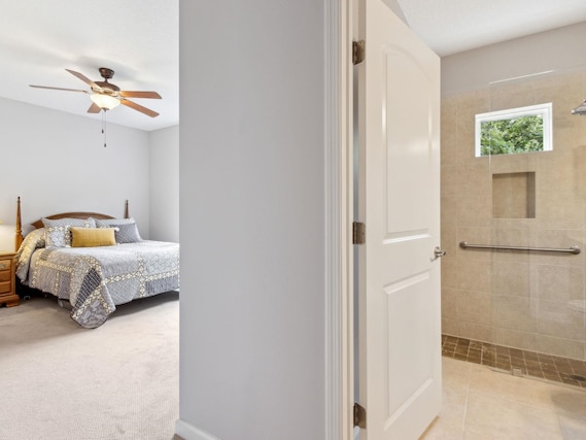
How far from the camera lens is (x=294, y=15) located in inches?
48.8

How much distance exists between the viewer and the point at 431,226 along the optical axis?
1.75m

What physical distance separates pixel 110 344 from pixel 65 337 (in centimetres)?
52

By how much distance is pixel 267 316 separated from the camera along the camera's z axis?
132 centimetres

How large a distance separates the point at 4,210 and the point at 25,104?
1.46 m

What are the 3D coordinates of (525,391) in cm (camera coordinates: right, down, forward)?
(146, 107, 207)

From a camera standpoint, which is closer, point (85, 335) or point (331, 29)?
point (331, 29)

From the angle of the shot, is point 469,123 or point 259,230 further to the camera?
point 469,123

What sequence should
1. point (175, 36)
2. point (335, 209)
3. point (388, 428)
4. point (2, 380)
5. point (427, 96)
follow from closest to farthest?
point (335, 209) < point (388, 428) < point (427, 96) < point (2, 380) < point (175, 36)

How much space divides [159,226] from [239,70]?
5.01 meters

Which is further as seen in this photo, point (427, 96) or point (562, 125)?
point (562, 125)

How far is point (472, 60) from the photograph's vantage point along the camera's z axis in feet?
9.36

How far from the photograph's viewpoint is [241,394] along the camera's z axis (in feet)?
4.58

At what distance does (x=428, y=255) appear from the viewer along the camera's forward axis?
68.0 inches

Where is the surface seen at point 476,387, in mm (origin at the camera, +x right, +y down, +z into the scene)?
(1176, 1079, 2108)

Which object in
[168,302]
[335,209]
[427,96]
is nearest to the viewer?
[335,209]

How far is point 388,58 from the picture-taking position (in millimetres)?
1409

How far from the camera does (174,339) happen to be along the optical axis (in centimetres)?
291

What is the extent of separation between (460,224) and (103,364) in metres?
3.09

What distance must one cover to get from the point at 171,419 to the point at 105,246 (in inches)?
127

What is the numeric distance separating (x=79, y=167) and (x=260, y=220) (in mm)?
4821

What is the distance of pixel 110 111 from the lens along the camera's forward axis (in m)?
4.72

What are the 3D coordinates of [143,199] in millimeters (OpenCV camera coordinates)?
(-2724, -375, 5877)
